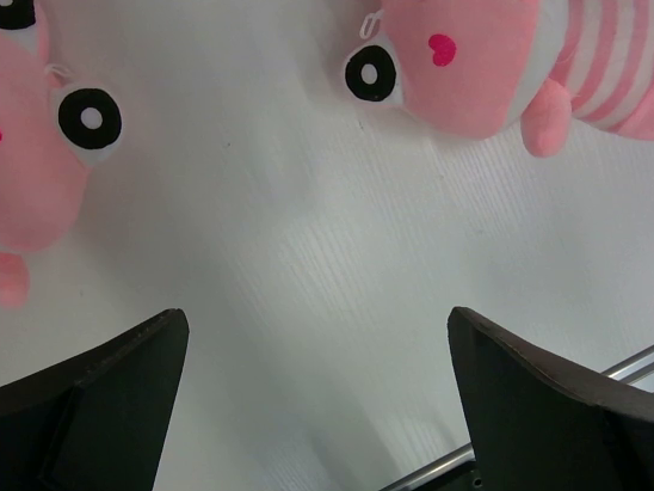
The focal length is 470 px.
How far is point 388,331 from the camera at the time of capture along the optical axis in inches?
13.70

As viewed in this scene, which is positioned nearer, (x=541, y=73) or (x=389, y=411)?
(x=541, y=73)

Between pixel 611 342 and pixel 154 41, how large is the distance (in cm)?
40.8

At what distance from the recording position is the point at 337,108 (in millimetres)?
301

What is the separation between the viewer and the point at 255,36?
0.28 metres

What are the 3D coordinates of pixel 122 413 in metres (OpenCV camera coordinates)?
(-0.045, 0.037, 0.099)

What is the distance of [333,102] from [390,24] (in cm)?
6.4

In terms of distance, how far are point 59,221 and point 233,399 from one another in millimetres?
179

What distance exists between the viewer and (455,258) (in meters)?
0.34

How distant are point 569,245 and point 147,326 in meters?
0.33

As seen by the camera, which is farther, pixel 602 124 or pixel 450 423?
pixel 450 423

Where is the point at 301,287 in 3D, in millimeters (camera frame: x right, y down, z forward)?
(-18, 30, 327)

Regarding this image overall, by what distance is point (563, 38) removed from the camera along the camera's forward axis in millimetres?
248

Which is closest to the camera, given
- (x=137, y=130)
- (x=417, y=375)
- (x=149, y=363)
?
(x=149, y=363)

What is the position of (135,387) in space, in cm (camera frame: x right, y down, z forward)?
(-4.5, 3.3, 10.6)

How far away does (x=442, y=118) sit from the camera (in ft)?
0.86

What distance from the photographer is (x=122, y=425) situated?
0.10 meters

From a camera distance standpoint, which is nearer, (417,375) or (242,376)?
(242,376)

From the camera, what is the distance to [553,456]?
82mm

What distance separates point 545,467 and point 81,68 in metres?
0.30

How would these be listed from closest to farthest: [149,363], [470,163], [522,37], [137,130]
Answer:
[149,363] < [522,37] < [137,130] < [470,163]

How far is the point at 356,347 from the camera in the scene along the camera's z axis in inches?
13.64

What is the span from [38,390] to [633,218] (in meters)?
0.40
